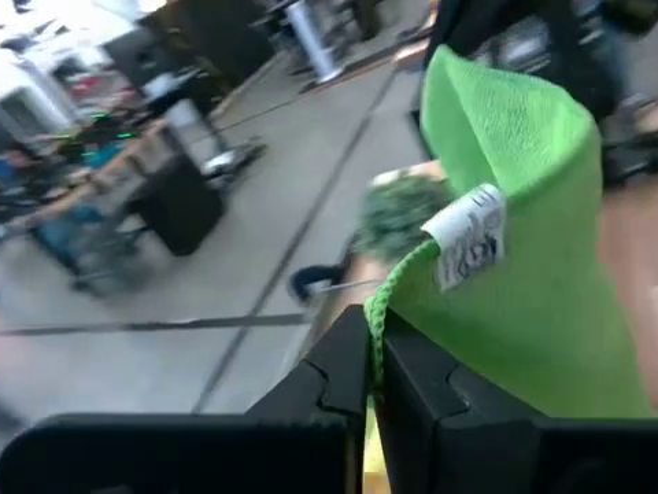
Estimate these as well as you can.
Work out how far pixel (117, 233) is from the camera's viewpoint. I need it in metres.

3.78

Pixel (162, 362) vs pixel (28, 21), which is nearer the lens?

pixel (162, 362)

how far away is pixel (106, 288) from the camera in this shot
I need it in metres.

3.91

